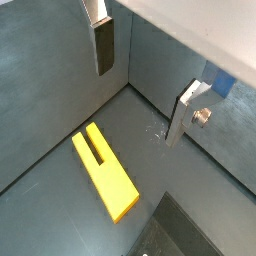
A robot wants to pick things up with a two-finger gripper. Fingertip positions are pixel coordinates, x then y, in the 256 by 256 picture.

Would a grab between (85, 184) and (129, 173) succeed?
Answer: Yes

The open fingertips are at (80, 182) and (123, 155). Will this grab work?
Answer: Yes

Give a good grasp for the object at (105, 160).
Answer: [[86, 184], [118, 155]]

